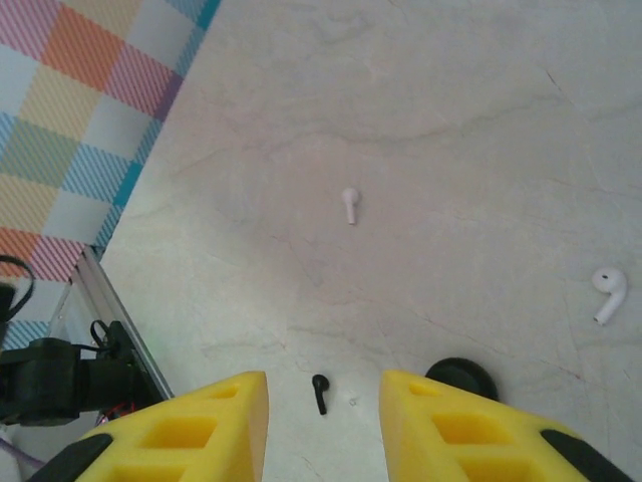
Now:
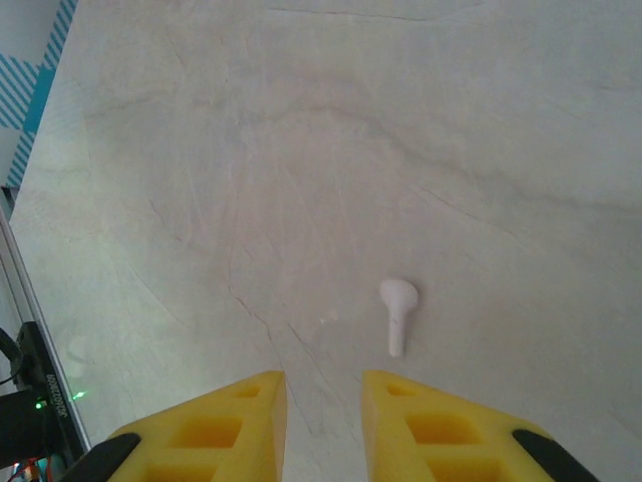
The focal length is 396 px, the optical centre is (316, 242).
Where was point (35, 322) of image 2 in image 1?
[119, 321]
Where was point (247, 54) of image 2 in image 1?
[272, 120]
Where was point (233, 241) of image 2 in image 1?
[268, 208]
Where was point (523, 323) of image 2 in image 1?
[400, 189]
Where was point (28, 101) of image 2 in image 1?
[120, 183]
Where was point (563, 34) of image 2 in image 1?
[398, 85]
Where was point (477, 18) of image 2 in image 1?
[370, 85]
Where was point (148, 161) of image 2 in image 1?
[215, 186]
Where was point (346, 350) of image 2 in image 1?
[330, 235]
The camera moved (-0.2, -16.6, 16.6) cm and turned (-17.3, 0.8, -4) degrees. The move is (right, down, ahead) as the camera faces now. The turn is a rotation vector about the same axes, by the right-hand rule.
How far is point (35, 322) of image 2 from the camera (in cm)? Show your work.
In image 1: (119, 321)
Lens distortion: small
With the camera's turn undone = (119, 321) rotated by (17.3, -0.8, 4) degrees = (113, 186)
Shift in y = 186 - 322 = -136 px
Pixels from centre = 186 - 242 = -56 px
Depth = (focal length * move down - pixels from centre * move ahead) / shift = (396 * (-16.6) - (-56) * 16.6) / (-136) = (-6573.6 - (-929.6)) / (-136) = -5644 / (-136) = 41.5 cm
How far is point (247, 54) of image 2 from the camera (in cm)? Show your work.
In image 1: (272, 120)
Lens distortion: small
With the camera's turn undone = (272, 120) rotated by (17.3, -0.8, 4) degrees = (274, -33)
Shift in y = -33 - 54 = -87 px
Pixels from centre = -33 - 242 = -275 px
Depth = (focal length * move down - pixels from centre * move ahead) / shift = (396 * (-16.6) - (-275) * 16.6) / (-87) = (-6573.6 - (-4565)) / (-87) = -2008.6 / (-87) = 23.1 cm
